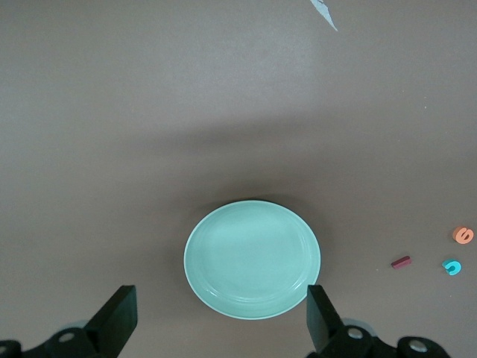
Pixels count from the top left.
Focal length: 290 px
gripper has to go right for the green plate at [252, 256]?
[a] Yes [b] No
a
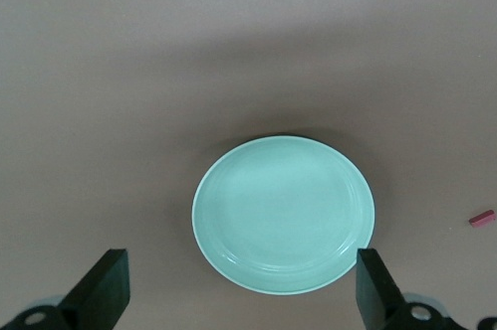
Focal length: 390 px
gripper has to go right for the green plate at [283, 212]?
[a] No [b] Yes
b
